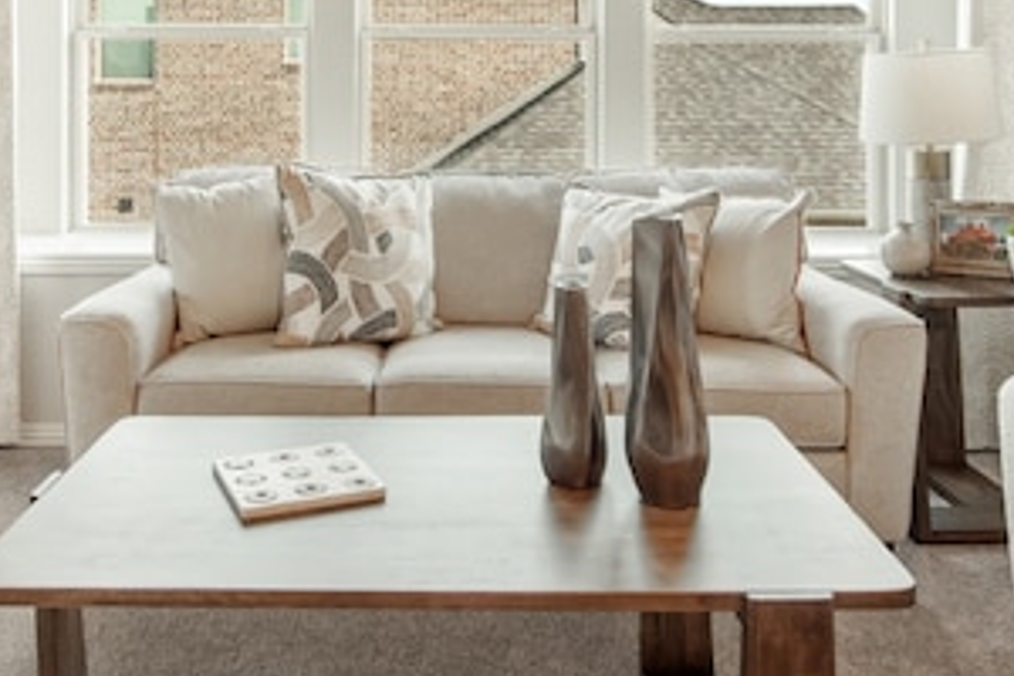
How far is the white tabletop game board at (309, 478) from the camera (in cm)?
168.7
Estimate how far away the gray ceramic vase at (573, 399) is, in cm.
168.3
